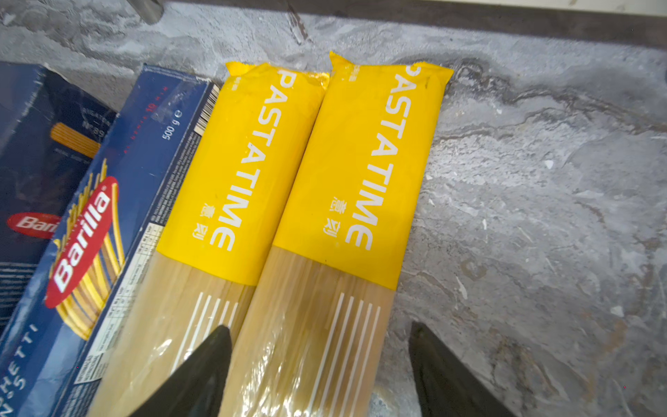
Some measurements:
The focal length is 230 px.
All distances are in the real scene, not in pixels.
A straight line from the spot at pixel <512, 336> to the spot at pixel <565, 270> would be 5.0 cm long.
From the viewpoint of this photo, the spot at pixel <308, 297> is 13.7 cm away.
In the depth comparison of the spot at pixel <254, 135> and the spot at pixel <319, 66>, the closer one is the spot at pixel <254, 135>.
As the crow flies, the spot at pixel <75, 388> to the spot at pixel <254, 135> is 18.5 cm.
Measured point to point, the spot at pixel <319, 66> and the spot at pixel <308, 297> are 18.2 cm apart.
